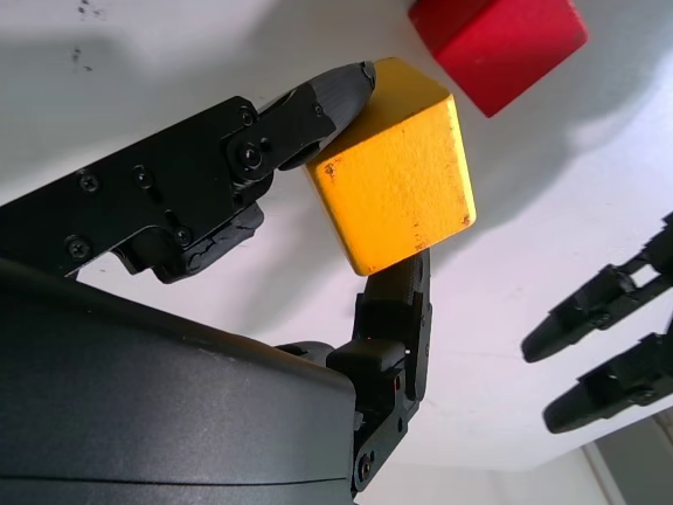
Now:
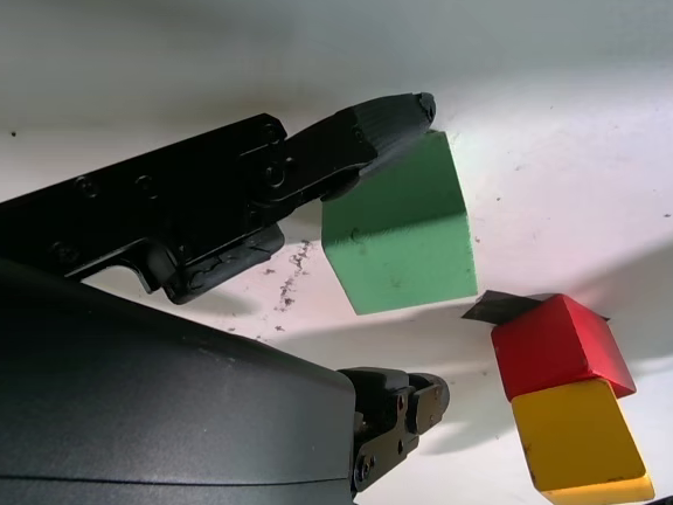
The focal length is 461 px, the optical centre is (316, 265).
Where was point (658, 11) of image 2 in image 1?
out of view
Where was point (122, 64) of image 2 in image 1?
out of view
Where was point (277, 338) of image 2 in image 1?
[116, 15]
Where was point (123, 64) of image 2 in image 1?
out of view
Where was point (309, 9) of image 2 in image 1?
out of view
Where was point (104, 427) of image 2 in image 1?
on the gripper
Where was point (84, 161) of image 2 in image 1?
out of view
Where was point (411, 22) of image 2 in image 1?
out of view
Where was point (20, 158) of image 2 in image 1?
out of view
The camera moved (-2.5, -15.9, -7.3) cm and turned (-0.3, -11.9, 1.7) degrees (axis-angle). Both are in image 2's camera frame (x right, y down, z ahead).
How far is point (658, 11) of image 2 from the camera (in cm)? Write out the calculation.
In image 1: out of view, so can't triangulate
Depth by eye ≈ 14.3 cm
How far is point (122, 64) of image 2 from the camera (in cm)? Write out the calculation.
In image 1: out of view, so can't triangulate
Depth by eye ≈ 15.9 cm
